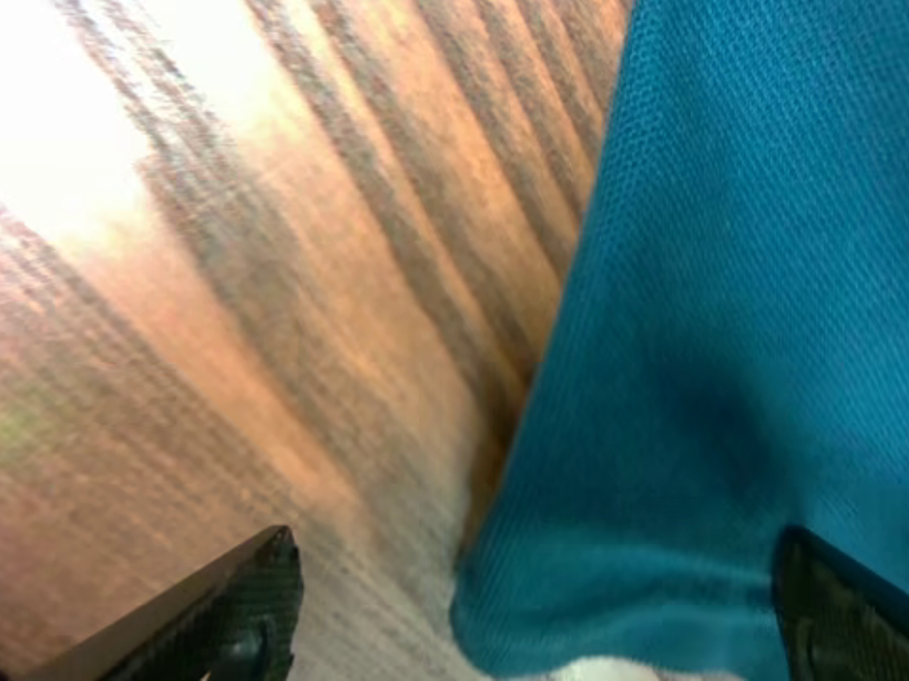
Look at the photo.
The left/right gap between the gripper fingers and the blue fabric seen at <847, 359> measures 4.8 cm right.
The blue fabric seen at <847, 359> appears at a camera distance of 9.6 cm.
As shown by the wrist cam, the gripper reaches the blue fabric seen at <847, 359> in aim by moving up.
